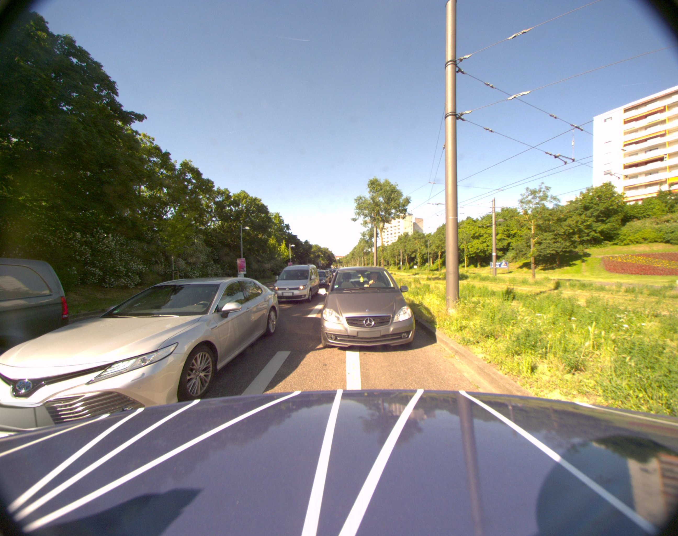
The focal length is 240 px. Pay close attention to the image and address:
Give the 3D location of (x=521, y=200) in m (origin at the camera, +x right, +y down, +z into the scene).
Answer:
(14.65, -5.65, 19.22)

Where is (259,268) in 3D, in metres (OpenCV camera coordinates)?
(-11.72, -0.28, 34.57)

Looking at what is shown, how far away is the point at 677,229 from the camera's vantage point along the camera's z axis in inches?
1212

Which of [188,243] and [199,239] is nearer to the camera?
[188,243]

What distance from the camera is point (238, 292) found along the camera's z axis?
4.54m

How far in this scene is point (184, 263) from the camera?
853 inches

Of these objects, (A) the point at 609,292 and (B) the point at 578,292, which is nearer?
(A) the point at 609,292

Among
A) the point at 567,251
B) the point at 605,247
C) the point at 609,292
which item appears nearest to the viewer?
the point at 609,292

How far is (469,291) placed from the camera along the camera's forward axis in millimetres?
10385

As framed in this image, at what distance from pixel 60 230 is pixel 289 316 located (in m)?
15.3

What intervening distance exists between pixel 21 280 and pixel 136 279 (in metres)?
14.1

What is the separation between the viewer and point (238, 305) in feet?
14.2

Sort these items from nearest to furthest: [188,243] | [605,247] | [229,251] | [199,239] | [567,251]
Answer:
[188,243]
[199,239]
[229,251]
[567,251]
[605,247]

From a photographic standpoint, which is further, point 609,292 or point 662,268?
point 662,268

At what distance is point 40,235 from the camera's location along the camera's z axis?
1207cm

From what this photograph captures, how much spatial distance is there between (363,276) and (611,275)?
124 ft

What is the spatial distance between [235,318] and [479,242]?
52.6 meters

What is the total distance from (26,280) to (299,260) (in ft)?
224

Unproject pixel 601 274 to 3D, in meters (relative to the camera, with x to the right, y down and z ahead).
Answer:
(31.64, 0.41, 28.88)

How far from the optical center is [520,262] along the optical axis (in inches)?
1680

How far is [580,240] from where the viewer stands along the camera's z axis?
37.8 meters

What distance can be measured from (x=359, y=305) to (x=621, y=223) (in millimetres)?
53868

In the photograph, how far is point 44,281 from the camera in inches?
147
